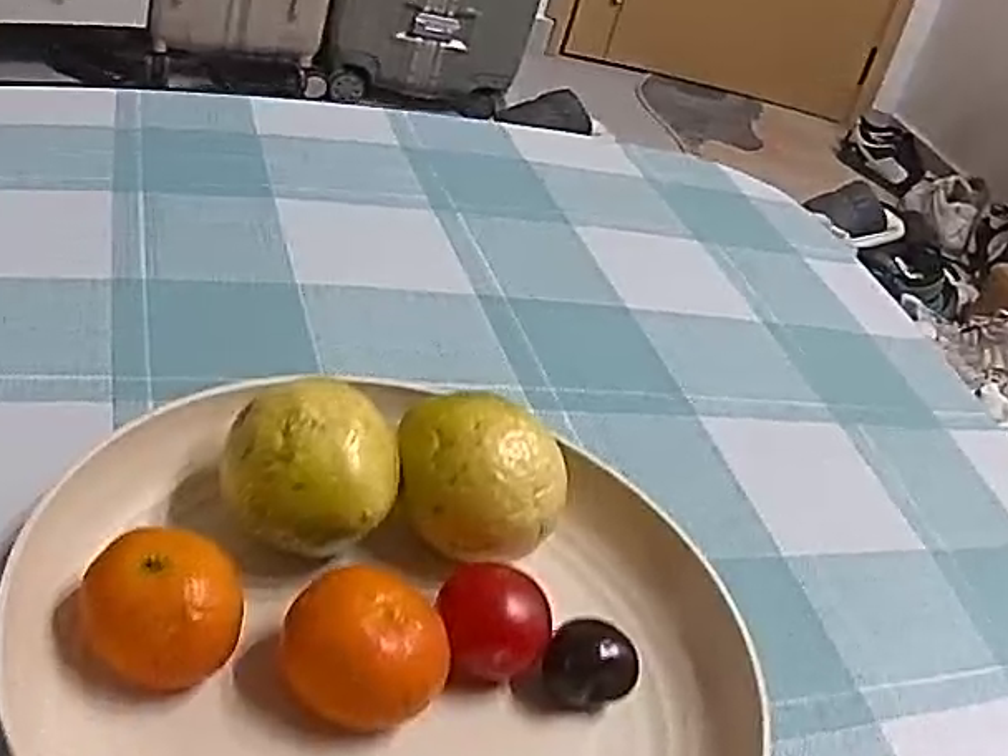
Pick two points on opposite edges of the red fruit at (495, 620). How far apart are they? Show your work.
Actual size ~ 3.2 cm
Opposite edges: (487, 564), (505, 687)
Size in the image = sqrt((505 - 487)**2 + (687 - 564)**2) = 124 px
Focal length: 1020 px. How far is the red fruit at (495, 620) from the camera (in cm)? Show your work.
Depth = focal length * actual size / size in the image = 1020 * 3.2 / 124 = 26.3 cm
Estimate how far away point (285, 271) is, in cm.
40.7
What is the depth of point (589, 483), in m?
0.313
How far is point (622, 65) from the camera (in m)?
2.271
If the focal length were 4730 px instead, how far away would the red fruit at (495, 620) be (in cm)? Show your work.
Depth = focal length * actual size / size in the image = 4730 * 3.2 / 124 = 122.1 cm
